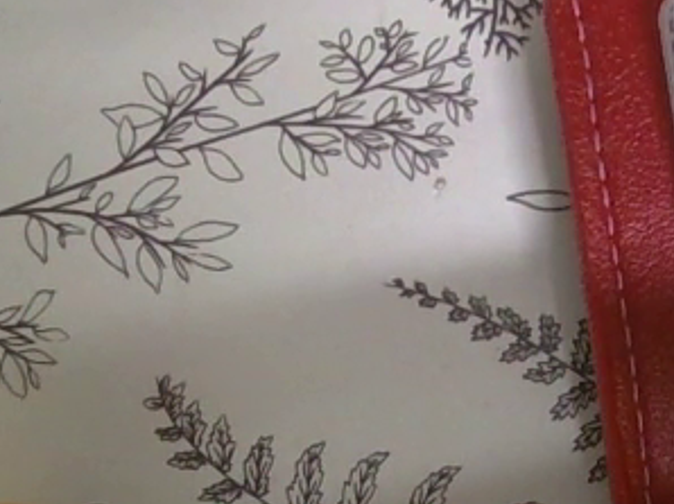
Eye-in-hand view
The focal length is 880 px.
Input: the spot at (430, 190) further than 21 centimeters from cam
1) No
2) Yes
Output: 1
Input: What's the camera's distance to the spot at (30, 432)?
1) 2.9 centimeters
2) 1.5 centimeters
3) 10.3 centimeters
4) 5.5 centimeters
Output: 3
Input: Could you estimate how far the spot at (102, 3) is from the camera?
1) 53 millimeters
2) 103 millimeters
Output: 2
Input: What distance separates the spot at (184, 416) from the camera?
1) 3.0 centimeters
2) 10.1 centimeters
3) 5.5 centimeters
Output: 2
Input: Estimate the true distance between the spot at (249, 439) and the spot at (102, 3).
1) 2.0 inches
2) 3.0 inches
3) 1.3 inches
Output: 1
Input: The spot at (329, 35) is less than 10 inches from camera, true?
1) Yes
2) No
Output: 1
